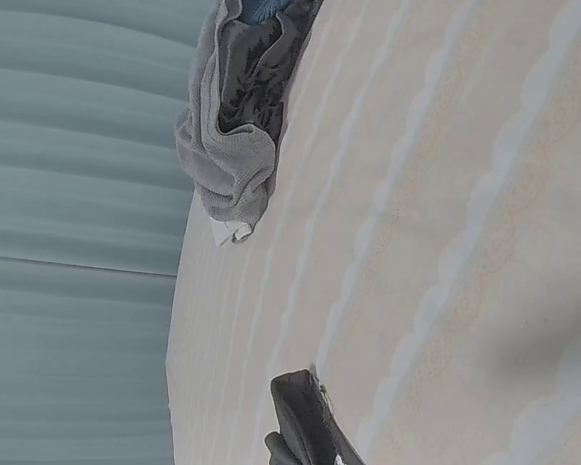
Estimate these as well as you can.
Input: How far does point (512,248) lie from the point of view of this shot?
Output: 0.122m.
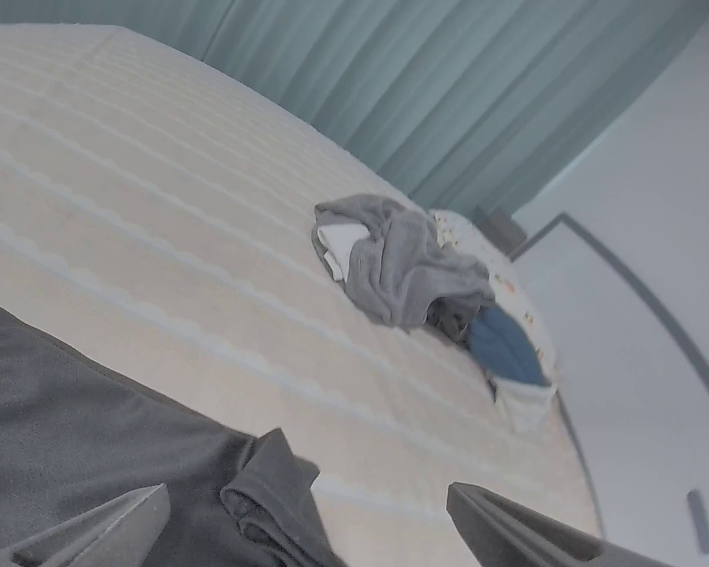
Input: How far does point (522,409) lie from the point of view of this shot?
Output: 0.475m.
